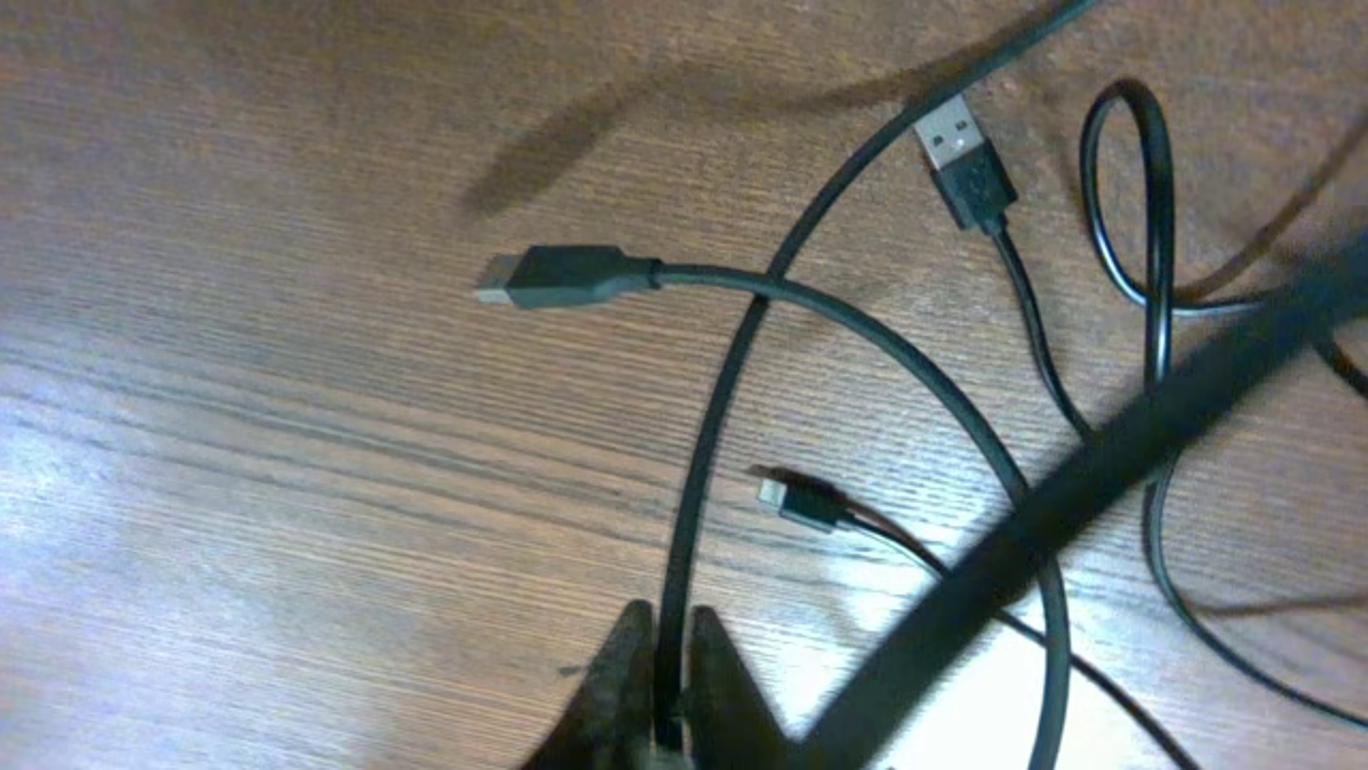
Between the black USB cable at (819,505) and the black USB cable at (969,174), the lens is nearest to the black USB cable at (969,174).
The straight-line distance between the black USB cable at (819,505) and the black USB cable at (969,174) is 9 centimeters.
